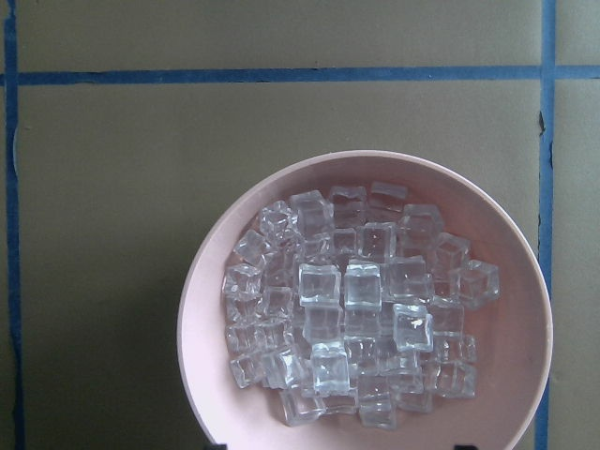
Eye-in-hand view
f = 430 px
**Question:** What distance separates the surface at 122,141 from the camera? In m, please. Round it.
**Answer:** 0.33

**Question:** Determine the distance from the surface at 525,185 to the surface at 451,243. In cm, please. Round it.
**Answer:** 10

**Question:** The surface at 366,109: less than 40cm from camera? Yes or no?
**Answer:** yes

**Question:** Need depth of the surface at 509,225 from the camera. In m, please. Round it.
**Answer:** 0.23

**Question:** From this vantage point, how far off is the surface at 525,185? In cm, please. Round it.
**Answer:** 33

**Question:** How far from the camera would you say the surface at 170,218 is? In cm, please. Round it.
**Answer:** 33

